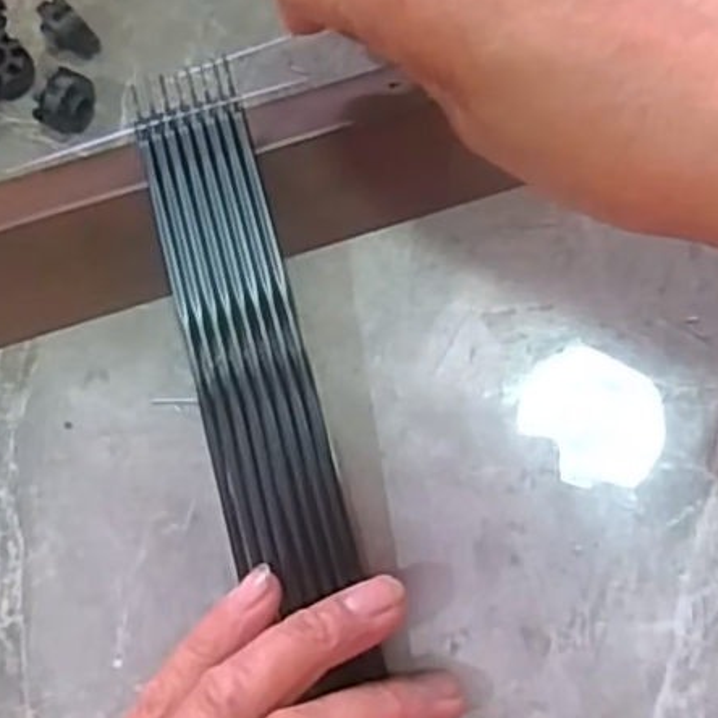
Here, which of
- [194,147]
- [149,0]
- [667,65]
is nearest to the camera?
[667,65]

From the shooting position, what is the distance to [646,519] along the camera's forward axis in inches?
10.73

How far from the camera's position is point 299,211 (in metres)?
0.273

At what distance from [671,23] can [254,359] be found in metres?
0.143

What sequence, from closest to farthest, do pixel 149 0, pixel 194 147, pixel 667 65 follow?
1. pixel 667 65
2. pixel 194 147
3. pixel 149 0

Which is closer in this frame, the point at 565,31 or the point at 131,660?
the point at 565,31

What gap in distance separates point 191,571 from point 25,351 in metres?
0.083

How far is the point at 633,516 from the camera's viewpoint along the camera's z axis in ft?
0.895

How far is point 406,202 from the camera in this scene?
0.280 m

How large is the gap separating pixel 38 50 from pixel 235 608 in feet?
0.614

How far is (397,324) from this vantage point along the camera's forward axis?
284 mm

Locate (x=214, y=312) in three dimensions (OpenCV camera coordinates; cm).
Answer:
(-4.0, -1.4, 26.5)

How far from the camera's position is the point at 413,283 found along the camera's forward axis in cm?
28.5

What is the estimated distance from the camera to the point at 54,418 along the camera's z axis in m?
0.288

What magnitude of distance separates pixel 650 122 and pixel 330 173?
11.0 centimetres

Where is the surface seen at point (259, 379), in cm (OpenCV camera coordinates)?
(-2.7, 0.5, 26.7)

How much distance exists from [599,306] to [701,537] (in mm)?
74

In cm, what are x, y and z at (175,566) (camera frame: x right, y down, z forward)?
(-5.2, 5.9, 28.1)

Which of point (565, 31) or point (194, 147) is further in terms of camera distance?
point (194, 147)

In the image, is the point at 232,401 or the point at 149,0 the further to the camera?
the point at 149,0

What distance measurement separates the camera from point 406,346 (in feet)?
0.929

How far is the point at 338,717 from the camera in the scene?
0.236 metres
